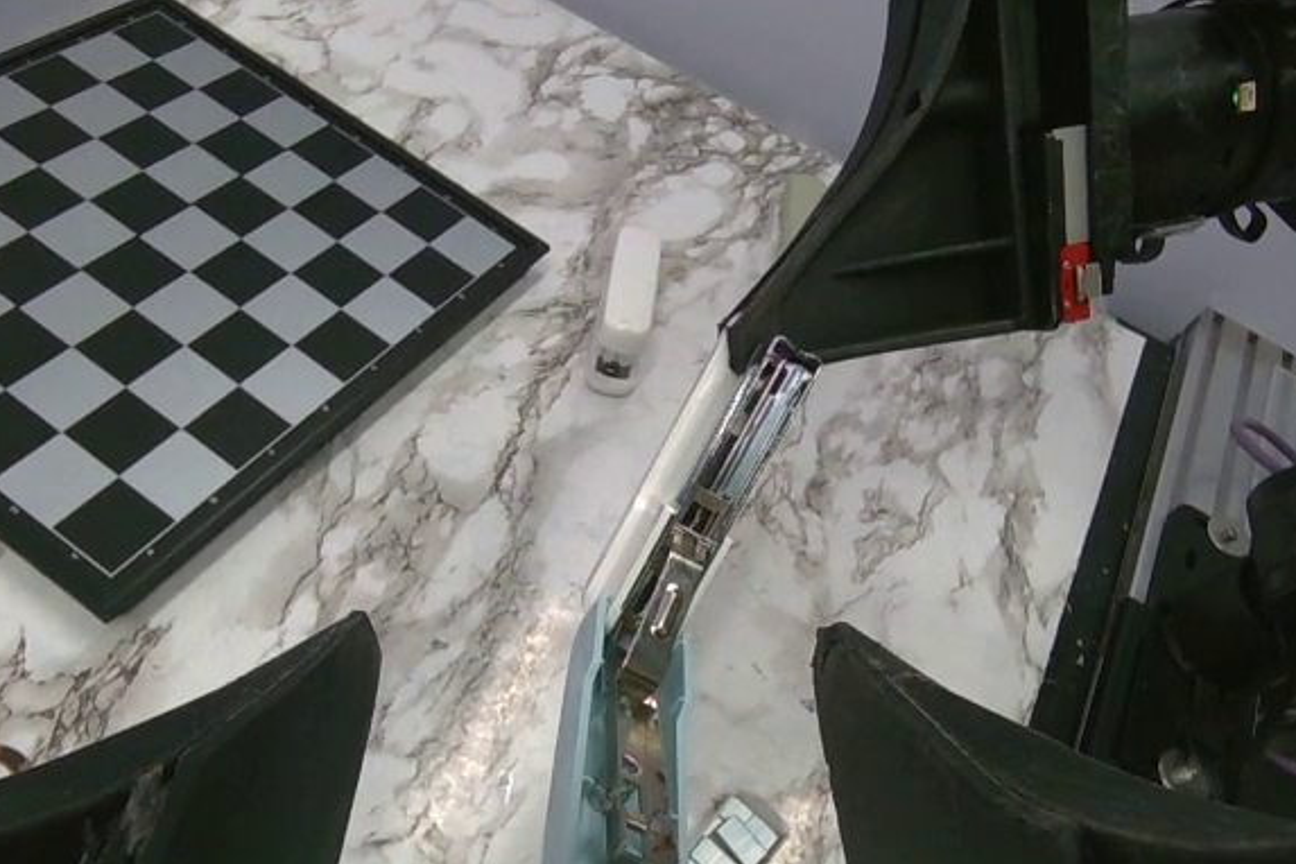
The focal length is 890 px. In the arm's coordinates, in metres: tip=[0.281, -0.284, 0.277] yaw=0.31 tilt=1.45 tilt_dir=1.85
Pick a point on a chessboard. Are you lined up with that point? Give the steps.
Chessboard: pixel (175, 268)
Going straight down, the gripper lands at: (548, 757)
Offset right in the image ≈ -0.191 m
Offset up in the image ≈ 0.302 m
Image right, in the arm's axes = (cos(yaw), sin(yaw)) = (cos(0.31), sin(0.31)) = (0.952, 0.305)
Image up, in the arm's axes = (-sin(yaw), cos(yaw)) = (-0.305, 0.952)
Move = offset right × image right + offset up × image up = -0.191 × (0.952, 0.305) + 0.302 × (-0.305, 0.952) = (-0.274, 0.229) m
Target = tip + move = (0.281, -0.284) + (-0.274, 0.229) = (0.007, -0.055) m
Distance to move = √((-0.274)² + 0.229²) = 0.357 m
Lined up (within 0.02 m)? 0.357 ≥ 0.02, so no
